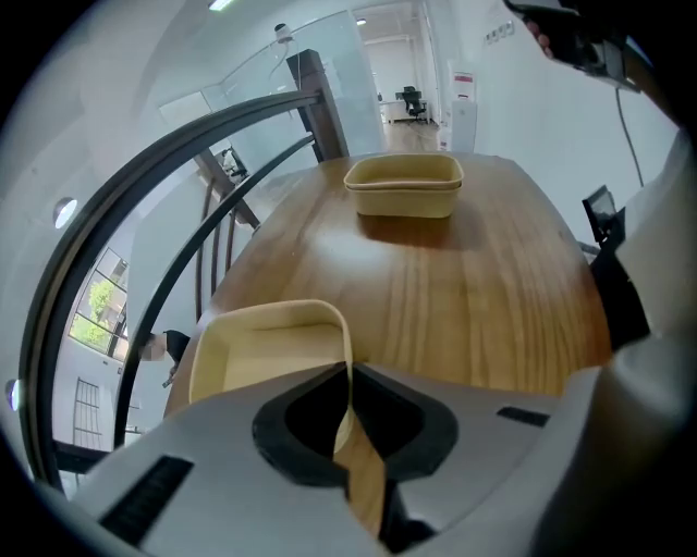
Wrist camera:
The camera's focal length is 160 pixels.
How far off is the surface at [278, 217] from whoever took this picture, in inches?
13.6 inches.

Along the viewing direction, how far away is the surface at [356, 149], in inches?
102.3 inches.

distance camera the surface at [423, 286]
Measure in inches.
6.6 inches.

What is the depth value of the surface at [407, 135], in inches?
119.1 inches.

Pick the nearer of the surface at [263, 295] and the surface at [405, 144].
The surface at [263, 295].

